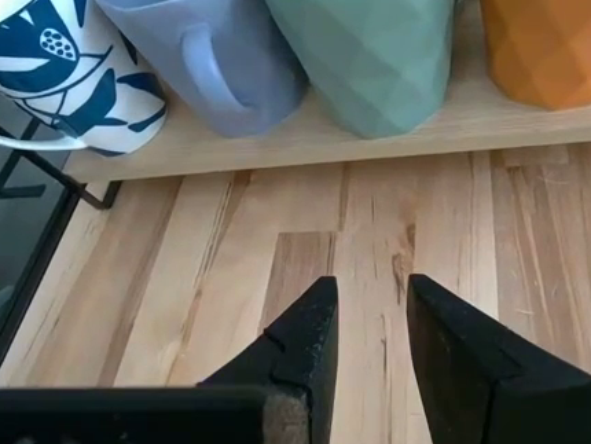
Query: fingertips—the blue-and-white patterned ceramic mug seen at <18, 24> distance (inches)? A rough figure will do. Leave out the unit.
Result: 9
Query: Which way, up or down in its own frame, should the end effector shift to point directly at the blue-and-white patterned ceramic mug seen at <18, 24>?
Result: up
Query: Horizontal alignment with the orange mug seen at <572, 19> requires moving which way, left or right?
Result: right
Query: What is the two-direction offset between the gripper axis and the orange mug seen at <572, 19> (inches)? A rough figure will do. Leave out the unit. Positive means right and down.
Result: (3, -3)
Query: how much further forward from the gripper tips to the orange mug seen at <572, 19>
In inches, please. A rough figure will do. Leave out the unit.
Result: 4
